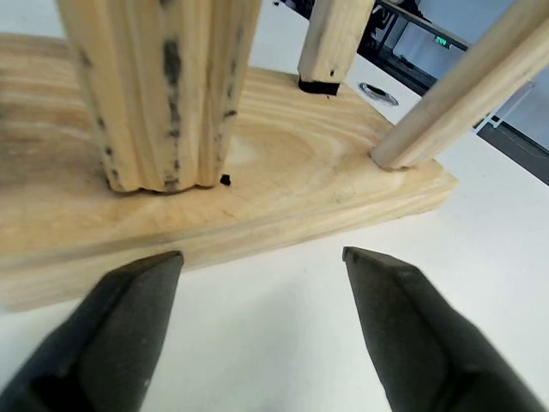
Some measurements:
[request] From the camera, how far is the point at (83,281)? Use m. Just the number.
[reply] 0.095
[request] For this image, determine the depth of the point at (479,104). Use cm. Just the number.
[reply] 13.8
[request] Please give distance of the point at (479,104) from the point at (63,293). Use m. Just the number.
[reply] 0.211
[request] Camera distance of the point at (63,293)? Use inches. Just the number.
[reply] 3.7
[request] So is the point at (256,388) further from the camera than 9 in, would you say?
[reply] Nope
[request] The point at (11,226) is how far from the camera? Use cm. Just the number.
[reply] 8.4
